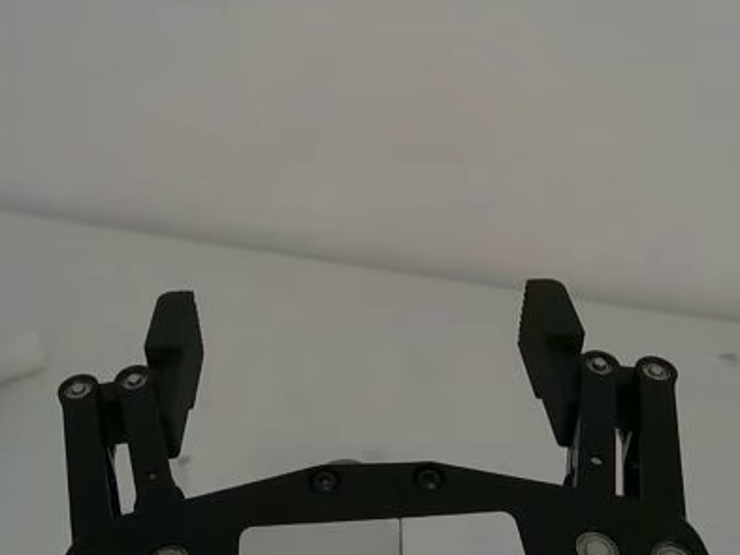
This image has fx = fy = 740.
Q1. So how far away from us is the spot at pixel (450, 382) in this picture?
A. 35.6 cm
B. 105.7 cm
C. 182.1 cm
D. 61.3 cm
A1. A

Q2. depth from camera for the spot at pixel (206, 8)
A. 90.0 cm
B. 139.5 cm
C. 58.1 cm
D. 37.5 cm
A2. D

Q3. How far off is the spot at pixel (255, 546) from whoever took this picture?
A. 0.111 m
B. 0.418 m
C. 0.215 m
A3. A

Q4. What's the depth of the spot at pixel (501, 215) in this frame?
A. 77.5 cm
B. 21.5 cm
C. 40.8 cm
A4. C

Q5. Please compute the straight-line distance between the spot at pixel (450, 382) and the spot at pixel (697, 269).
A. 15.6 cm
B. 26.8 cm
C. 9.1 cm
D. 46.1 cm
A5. A

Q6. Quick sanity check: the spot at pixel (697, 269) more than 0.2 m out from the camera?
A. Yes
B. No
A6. A

